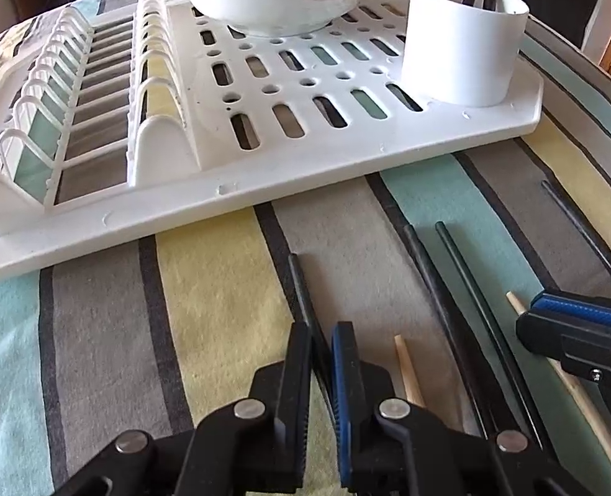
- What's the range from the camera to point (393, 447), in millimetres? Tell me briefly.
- Measured from the camera, point (393, 447) is 71 mm away.
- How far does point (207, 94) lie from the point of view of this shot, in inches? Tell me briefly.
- From the viewpoint of this photo, point (207, 94) is 7 in away.
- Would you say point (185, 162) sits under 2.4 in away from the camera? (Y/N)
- N
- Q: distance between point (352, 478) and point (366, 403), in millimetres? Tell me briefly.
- The actual distance between point (352, 478) and point (366, 403) is close to 20 mm.
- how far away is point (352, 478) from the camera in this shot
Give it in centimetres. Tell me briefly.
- Point (352, 478) sits 7 cm from the camera.
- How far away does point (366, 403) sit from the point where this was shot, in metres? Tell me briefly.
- The estimated depth of point (366, 403) from the camera is 0.08 m.
